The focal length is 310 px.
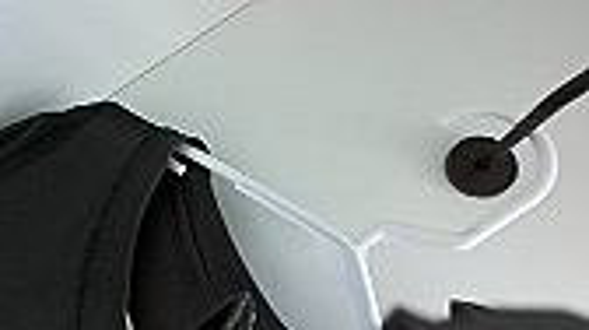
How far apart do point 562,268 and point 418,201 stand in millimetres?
85

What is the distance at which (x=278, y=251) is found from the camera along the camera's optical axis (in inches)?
8.63

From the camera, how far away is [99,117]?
238mm

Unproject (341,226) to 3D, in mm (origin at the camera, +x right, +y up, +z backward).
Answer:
(35, -35, -211)

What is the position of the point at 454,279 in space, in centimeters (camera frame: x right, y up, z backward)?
(9.8, -6.3, -18.7)

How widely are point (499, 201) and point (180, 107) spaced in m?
0.26

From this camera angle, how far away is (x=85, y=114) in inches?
9.48

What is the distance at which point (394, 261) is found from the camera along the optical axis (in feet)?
0.65

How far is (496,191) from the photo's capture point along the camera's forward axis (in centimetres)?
19.7

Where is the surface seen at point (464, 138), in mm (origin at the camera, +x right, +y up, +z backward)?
(117, 24, -211)

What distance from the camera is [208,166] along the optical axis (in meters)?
0.21

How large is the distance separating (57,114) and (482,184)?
1.016 ft

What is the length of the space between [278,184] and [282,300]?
0.08m

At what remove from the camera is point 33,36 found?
0.774 ft

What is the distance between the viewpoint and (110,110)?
0.24m

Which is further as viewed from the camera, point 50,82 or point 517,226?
point 50,82

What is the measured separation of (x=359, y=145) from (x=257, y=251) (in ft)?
0.35

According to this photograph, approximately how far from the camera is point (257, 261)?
220 mm

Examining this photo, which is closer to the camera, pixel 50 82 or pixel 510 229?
pixel 510 229

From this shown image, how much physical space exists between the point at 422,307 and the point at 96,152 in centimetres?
24.1
